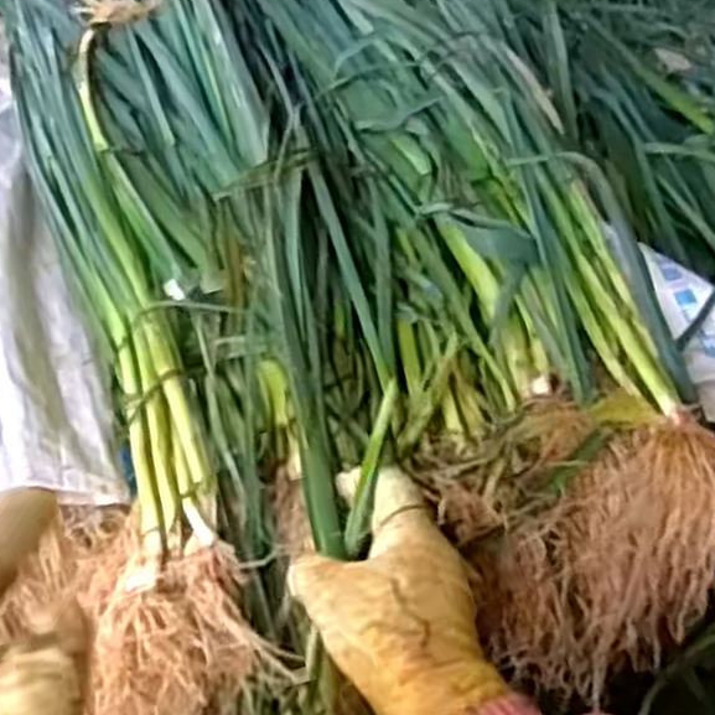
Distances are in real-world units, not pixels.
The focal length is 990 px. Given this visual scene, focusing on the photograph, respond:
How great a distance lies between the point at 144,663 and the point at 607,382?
31.2cm

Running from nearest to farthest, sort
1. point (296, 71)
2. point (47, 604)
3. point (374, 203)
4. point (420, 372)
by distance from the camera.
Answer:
point (47, 604), point (420, 372), point (374, 203), point (296, 71)

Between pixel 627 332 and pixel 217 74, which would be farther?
pixel 217 74

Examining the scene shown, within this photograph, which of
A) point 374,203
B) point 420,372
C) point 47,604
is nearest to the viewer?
point 47,604

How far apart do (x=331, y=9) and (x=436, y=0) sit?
0.095 metres

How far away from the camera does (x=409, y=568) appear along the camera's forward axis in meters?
0.445

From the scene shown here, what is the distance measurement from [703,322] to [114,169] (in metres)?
0.402

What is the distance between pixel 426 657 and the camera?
41.9 cm

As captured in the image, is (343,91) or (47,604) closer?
(47,604)

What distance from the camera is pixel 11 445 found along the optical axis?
55.8 centimetres

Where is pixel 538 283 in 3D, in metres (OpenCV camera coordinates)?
(0.113, -0.048, 0.636)

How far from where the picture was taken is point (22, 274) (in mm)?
653

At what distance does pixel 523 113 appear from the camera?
0.701m

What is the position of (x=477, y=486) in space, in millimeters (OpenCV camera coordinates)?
(62, 67, 541)

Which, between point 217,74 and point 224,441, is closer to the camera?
point 224,441

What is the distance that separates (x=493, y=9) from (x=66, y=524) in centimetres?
69.9

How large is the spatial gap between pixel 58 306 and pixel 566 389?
1.091 ft

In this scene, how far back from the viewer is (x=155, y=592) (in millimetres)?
513

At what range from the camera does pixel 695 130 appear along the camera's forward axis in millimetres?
1030

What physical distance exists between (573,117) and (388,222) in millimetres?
316

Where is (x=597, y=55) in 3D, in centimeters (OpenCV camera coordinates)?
(26.2, -33.3, 109.0)

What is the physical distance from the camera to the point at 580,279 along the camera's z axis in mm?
649

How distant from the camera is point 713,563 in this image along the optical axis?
56.0 centimetres
